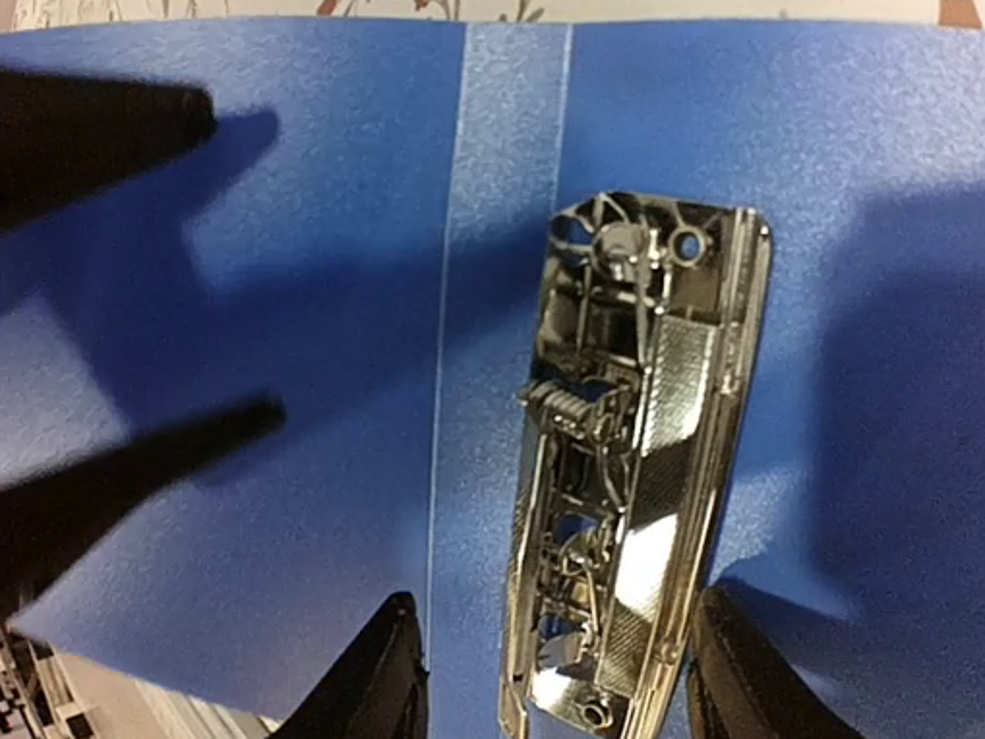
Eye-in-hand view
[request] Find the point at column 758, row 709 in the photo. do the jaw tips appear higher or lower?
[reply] The jaw tips are higher in the photo.
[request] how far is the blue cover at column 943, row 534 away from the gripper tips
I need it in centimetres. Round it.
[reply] Around 6 centimeters.
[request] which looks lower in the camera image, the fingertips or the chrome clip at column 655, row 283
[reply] In the camera image, the fingertips appear lower than the chrome clip at column 655, row 283.
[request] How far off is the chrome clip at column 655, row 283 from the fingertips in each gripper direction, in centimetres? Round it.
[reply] 1 centimeter right, 5 centimeters up, 2 centimeters forward.
